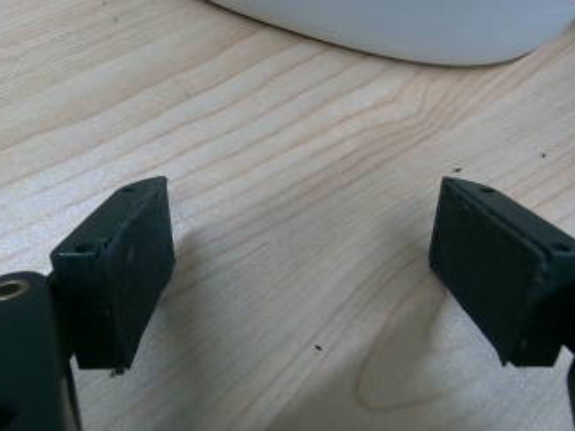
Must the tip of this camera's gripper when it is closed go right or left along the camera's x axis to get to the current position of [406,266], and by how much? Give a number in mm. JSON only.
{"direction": "right", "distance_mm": 25}

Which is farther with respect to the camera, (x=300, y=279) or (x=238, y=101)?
(x=238, y=101)

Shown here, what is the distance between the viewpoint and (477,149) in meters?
0.12

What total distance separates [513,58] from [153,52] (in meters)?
0.12

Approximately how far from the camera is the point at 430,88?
0.13m

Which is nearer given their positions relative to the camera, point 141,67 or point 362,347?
point 362,347

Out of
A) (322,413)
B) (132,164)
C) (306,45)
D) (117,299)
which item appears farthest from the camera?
(306,45)

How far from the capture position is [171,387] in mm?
91

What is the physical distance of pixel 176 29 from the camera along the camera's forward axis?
0.14 m

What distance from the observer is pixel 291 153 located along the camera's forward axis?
11.9 cm

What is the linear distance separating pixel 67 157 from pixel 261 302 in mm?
74

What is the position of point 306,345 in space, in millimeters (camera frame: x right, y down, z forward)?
(5, 32, 96)

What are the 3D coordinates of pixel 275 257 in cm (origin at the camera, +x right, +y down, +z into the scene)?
(-0.3, 1.1, 10.5)

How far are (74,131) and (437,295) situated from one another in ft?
0.38

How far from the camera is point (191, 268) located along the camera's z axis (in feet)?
0.34

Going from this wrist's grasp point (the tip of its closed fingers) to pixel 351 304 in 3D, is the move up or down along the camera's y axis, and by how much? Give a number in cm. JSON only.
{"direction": "down", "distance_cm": 2.1}

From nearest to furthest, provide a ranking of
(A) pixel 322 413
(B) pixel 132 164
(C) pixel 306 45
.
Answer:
(A) pixel 322 413 < (B) pixel 132 164 < (C) pixel 306 45

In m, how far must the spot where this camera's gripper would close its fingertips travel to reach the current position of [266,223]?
0.01

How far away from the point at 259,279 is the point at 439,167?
0.211 ft

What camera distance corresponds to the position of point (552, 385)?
9.4 cm

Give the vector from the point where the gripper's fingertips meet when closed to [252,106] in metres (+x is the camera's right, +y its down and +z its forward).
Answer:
(-0.018, -0.037, 0.014)

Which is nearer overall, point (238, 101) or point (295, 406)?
point (295, 406)

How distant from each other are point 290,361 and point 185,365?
0.03 metres

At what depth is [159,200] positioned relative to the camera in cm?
8.8

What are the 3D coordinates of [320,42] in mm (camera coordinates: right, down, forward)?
(12, -62, 140)

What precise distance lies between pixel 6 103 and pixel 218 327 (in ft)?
0.33

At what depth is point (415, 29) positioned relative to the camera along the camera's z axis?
125 millimetres
